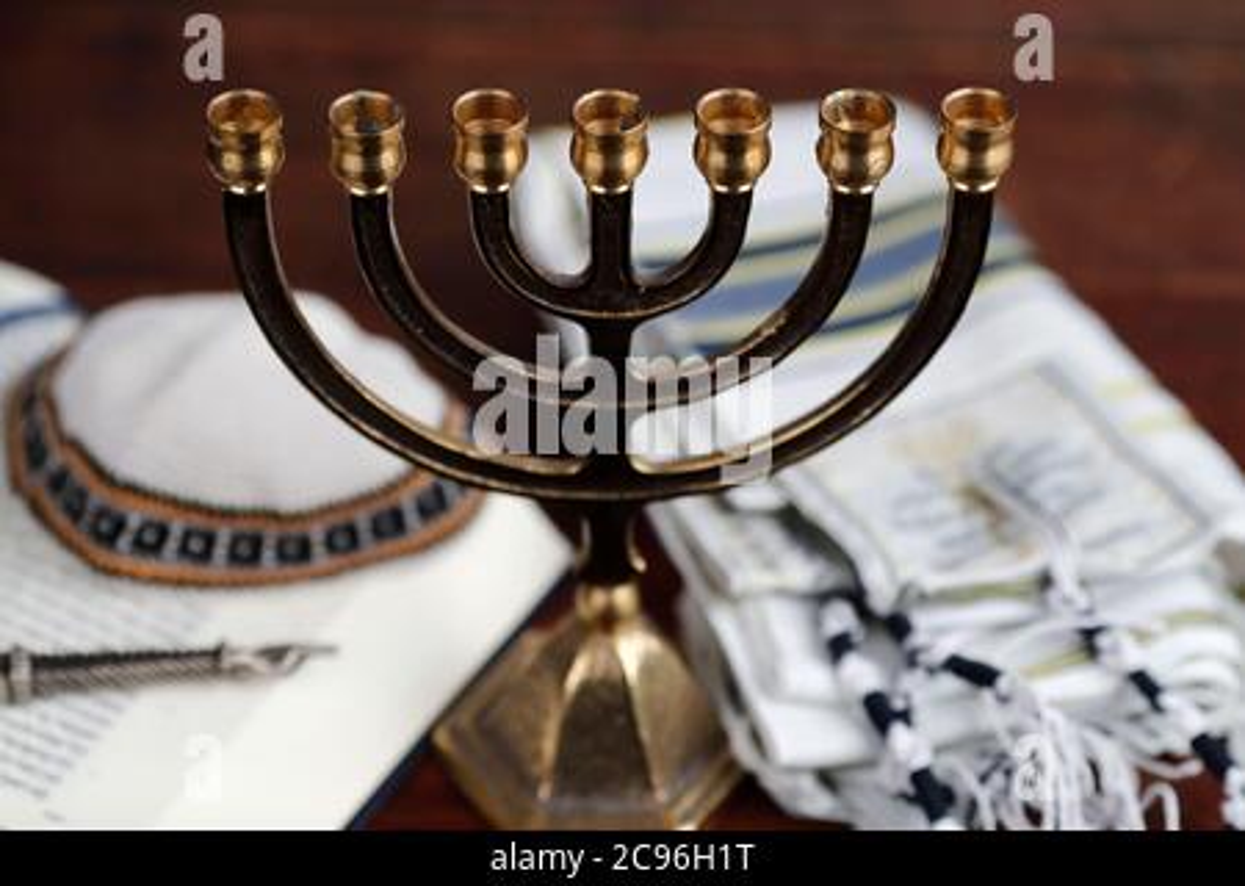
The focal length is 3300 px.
The breadth of the menorah base near (x=590, y=732) is about 8.9 centimetres.
Based on the photo, the length of the white knitted kippah near (x=222, y=449) is estimated at 15.9 centimetres.
The menorah base near (x=590, y=732) sits 103.1 centimetres from the camera.
